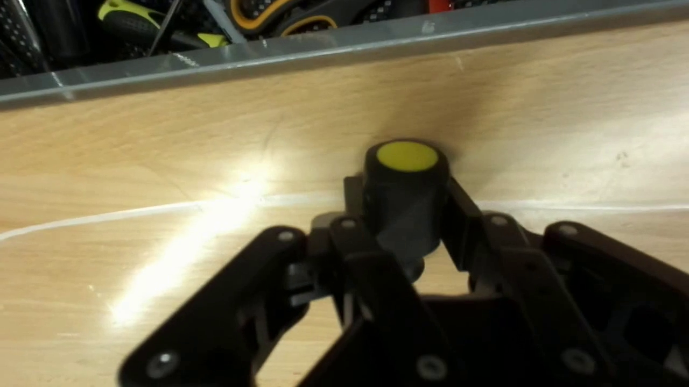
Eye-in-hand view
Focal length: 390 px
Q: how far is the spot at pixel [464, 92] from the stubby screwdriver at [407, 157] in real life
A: 3.7 cm.
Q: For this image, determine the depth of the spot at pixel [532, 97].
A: 15.9 cm.
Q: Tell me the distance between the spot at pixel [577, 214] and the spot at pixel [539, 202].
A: 1.9 cm.
